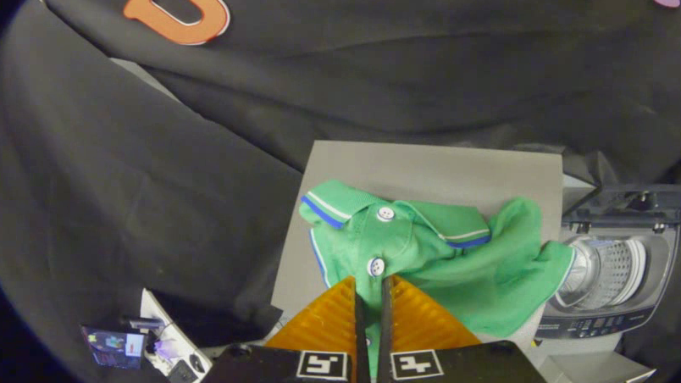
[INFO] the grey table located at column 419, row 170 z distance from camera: 34.1 centimeters
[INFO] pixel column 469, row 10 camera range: 34.4 centimeters
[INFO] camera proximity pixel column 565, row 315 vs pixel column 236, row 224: pixel column 565, row 315
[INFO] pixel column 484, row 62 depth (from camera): 49.2 centimeters
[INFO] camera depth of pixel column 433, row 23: 40.9 centimeters
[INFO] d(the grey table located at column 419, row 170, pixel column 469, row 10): 36.4 centimeters
